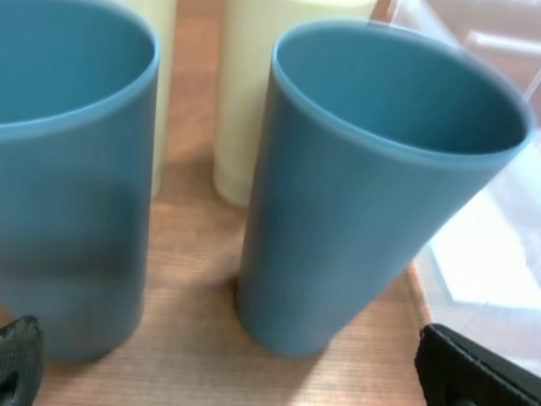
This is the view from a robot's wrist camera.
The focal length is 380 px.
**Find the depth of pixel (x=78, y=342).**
0.182 m

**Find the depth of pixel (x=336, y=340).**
0.245 m

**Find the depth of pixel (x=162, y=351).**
0.216 m

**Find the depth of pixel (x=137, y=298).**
0.199 m

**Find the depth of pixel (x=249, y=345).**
0.231 m

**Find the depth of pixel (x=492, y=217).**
0.198 m

